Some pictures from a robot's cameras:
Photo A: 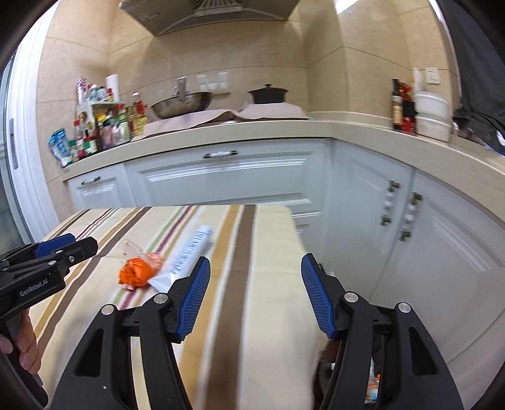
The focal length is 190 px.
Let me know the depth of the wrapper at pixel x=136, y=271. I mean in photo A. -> 21.1 cm
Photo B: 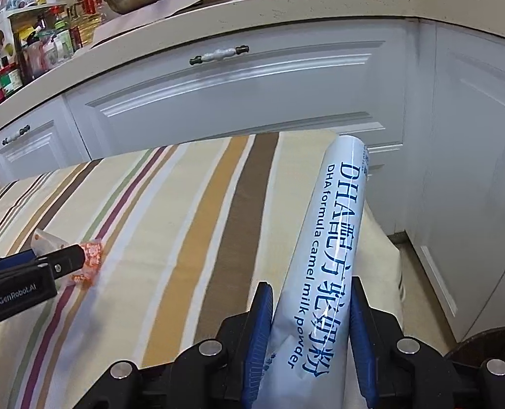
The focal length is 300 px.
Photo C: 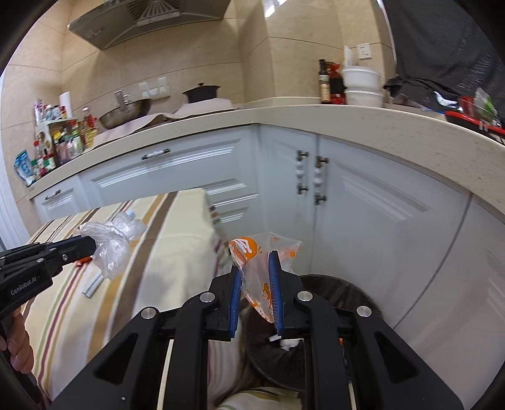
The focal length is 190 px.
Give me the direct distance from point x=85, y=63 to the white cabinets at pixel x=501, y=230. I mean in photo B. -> 86.0 cm
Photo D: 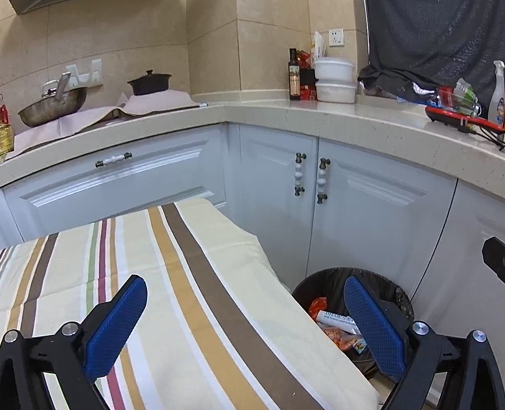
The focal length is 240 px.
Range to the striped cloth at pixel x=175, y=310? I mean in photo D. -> 25.9 cm
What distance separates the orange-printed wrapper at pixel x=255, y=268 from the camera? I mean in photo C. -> 11.5 cm
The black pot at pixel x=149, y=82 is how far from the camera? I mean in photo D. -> 84.2 cm
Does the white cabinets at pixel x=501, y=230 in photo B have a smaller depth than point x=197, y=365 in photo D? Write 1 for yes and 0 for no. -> 0
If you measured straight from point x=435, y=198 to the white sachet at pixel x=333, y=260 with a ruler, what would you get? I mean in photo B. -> 63.4 cm
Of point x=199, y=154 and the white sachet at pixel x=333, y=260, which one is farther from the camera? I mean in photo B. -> Point x=199, y=154
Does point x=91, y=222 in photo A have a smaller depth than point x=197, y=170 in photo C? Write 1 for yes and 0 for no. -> 1
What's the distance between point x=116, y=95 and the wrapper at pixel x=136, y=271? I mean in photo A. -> 121.6 cm
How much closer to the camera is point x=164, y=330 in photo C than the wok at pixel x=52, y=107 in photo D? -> 51.9 cm
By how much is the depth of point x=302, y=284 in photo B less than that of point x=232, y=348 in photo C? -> 15.5 cm
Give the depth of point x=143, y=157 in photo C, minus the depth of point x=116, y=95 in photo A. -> -17.0 cm
